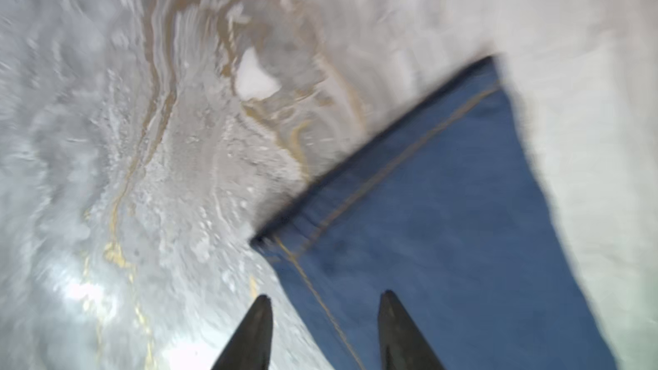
gripper tip distance to the dark navy denim trousers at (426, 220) ... 0.091 m
